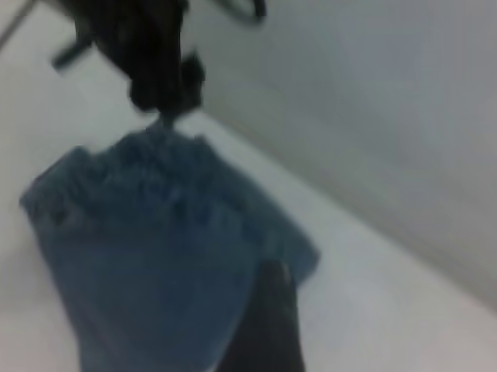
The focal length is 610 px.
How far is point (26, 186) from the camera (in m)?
0.652
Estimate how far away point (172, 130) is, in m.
0.688
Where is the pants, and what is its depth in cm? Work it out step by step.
Pixel: (146, 262)
Endpoints: (71, 322), (235, 168)
Size in pixels = sqrt((235 - 71)^2 + (322 - 168)^2) = 225 px
True size: about 22.7 cm
Depth = focal length * true size / size in pixels = 610 * 22.7 / 225 = 61.5 cm
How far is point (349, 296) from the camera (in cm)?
63.7
